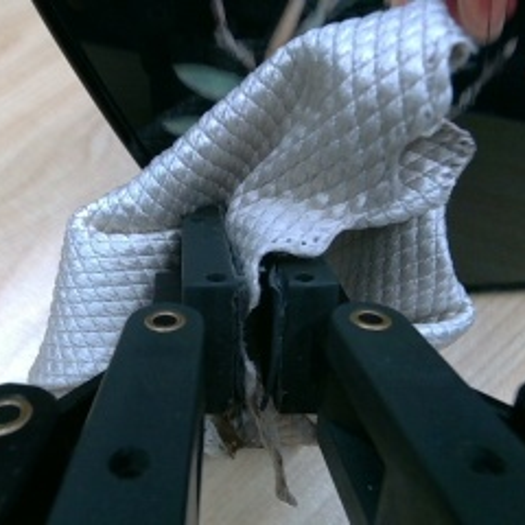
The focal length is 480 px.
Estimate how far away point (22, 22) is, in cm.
20.9
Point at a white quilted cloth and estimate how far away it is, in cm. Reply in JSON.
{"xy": [329, 154], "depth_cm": 8.1}
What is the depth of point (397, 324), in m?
0.07
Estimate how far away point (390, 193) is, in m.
0.08
